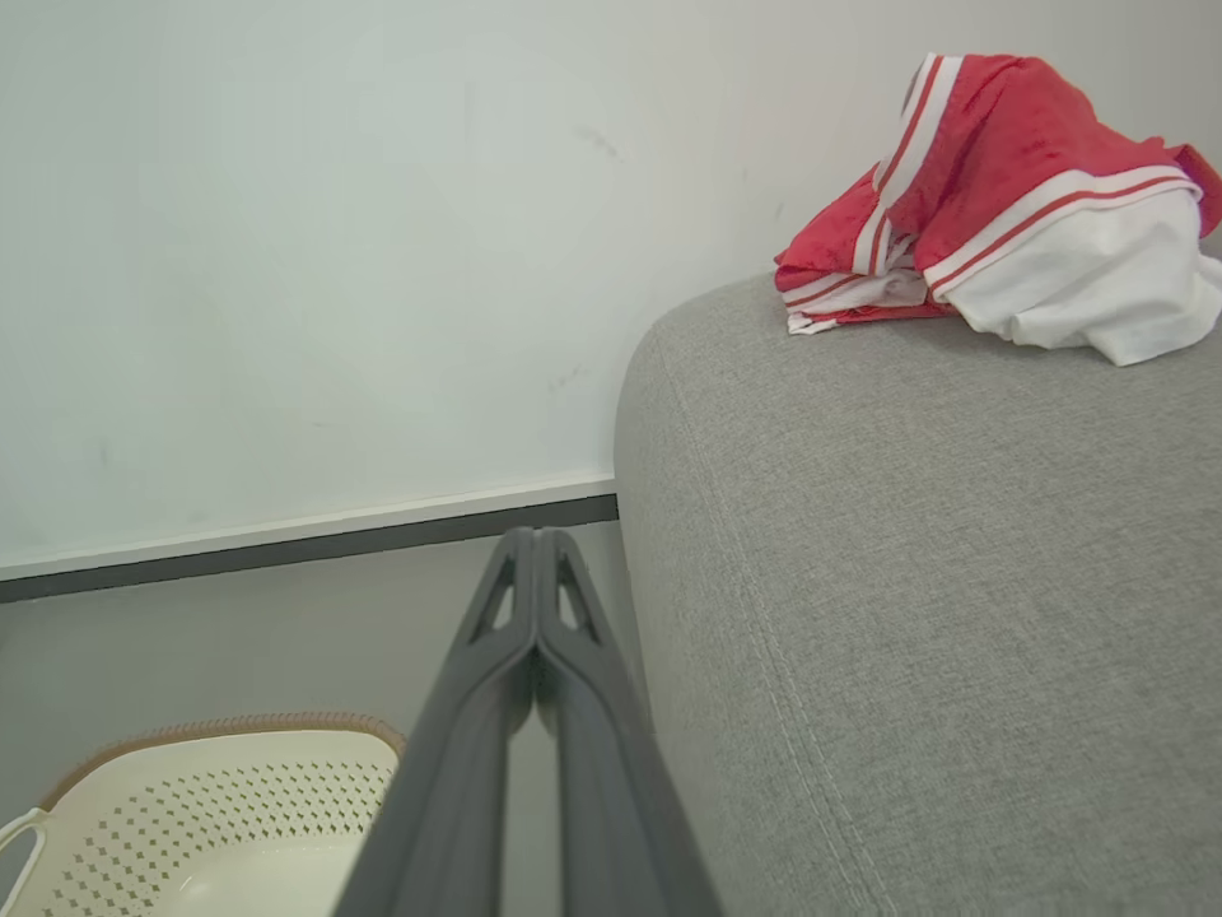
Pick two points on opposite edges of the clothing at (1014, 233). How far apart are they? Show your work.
Physical size ~ 12.2 cm
Edge pixels: (1004, 339), (1031, 58)
Size in the image = sqrt((1031 - 1004)**2 + (339 - 58)**2) = 282 px
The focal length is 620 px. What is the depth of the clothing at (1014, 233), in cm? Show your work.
Depth = focal length * physical size / size in the image = 620 * 12.2 / 282 = 26.8 cm
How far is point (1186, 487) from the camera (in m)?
0.209
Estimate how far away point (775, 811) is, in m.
0.208
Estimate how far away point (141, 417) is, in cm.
72.7
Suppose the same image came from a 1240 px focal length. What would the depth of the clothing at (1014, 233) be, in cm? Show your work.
Depth = focal length * physical size / size in the image = 1240 * 12.2 / 282 = 53.6 cm
